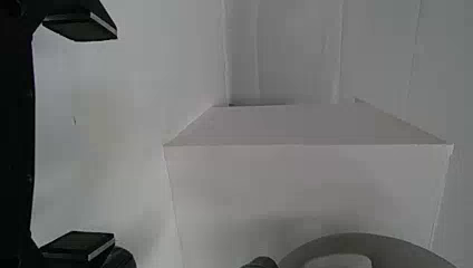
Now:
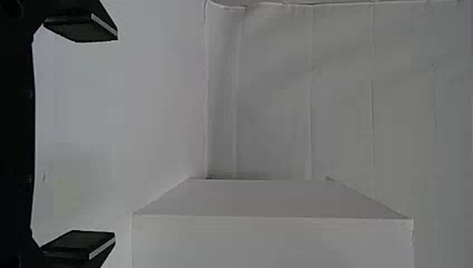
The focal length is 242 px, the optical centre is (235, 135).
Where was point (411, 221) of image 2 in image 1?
[450, 146]
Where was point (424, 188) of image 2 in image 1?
[463, 106]
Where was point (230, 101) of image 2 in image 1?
[249, 18]
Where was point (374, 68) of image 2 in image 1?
out of view
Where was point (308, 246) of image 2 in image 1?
[336, 171]
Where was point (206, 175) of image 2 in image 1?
[229, 103]
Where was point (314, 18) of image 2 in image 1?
out of view
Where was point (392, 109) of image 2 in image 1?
[443, 16]
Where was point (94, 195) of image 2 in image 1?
[123, 132]
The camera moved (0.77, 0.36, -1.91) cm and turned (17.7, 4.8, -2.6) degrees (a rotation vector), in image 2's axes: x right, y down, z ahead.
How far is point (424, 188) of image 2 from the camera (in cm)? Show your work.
Match in image 1: (463, 106)
Lens distortion: small
Without the rotation = (463, 106) rotated by (-17.7, -4.8, 2.6) degrees = (430, 190)
Disparity in x = 430 - 424 = 6 px, too small to triangulate
Depth ~ 89.0 cm
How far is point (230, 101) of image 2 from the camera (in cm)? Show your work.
Match in image 1: (249, 18)
Lens distortion: small
Without the rotation = (249, 18) rotated by (-17.7, -4.8, 2.6) degrees = (231, 101)
Disparity in x = 231 - 230 = 1 px, too small to triangulate
Depth ~ 94.7 cm
